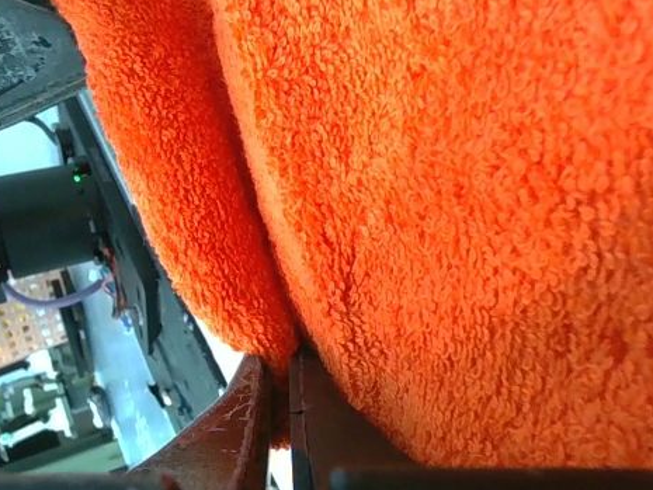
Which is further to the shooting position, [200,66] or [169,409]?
[169,409]

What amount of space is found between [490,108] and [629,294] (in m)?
0.028

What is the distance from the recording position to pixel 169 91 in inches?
4.73

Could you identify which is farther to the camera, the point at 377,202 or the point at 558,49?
the point at 377,202

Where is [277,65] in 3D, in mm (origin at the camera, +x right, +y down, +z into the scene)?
(-8, -31, 105)

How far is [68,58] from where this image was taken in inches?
5.26

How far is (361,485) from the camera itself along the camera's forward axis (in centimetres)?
3.3

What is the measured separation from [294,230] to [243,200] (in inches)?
0.75

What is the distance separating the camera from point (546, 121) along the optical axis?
0.231 feet

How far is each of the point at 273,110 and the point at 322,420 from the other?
2.12 inches

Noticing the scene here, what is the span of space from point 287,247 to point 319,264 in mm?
11

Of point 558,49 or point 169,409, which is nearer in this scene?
point 558,49

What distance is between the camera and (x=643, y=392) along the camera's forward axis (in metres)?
0.068

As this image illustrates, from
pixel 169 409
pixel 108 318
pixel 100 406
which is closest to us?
pixel 169 409

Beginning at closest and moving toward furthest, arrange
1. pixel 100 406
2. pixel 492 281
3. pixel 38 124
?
pixel 492 281 → pixel 38 124 → pixel 100 406

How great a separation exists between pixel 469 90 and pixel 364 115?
0.069ft

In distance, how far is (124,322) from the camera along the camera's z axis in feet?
1.434

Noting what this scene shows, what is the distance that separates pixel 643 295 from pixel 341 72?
0.181 feet

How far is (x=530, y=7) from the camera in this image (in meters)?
0.069

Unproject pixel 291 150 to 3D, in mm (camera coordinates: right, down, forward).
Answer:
(-6, -17, 108)

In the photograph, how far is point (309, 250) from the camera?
11.2 centimetres

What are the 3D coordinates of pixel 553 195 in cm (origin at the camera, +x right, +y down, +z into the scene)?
(2.6, -0.6, 7.1)

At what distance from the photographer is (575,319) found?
7.4 cm
